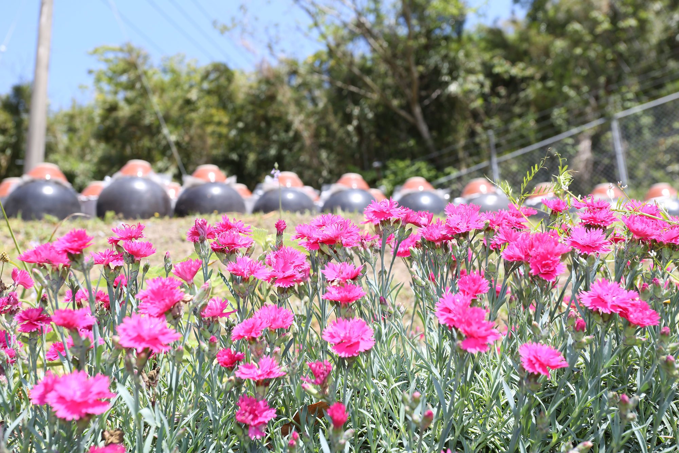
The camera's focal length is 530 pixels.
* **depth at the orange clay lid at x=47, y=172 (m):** 4.1
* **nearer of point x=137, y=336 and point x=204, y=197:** point x=137, y=336
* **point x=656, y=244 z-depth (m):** 1.4
